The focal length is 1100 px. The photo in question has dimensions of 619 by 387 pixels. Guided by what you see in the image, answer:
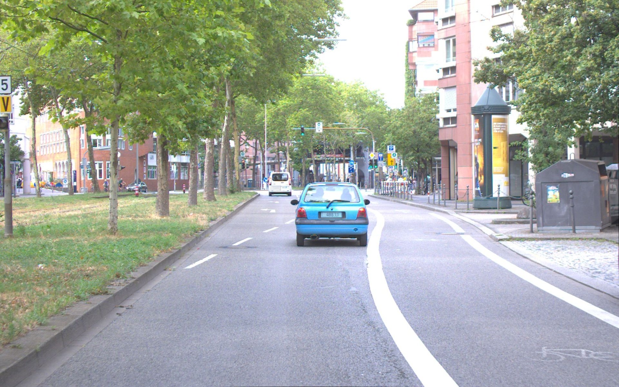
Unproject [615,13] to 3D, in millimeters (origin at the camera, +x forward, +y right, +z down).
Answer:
(25292, 7049, -4005)

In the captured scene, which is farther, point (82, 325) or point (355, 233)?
point (355, 233)

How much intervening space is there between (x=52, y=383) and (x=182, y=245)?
12.6 m

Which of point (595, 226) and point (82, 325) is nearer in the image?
point (82, 325)

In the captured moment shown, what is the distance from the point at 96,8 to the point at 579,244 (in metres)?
11.4

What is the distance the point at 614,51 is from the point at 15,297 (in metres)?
17.9

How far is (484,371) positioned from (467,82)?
169 feet

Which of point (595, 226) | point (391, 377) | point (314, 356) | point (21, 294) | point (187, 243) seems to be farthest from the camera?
point (595, 226)

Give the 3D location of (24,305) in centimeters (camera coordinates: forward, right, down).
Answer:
(1106, -283, 115)

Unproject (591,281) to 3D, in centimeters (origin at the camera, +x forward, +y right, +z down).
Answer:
(1626, 418, 134)

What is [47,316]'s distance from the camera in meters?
10.2

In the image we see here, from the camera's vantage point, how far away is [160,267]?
16548 mm

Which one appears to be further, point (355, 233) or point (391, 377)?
point (355, 233)

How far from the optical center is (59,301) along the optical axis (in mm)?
11300

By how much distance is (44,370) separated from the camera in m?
8.47

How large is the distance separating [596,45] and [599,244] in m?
6.56

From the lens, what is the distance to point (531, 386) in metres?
8.07

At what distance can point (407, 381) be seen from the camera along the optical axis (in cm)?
830

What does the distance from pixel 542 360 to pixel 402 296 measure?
5061mm

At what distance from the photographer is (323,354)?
30.8ft

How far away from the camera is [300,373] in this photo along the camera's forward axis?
8.55 m

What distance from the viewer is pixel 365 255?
827 inches

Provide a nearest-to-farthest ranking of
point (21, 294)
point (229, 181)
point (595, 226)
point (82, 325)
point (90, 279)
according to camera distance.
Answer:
point (82, 325)
point (21, 294)
point (90, 279)
point (595, 226)
point (229, 181)
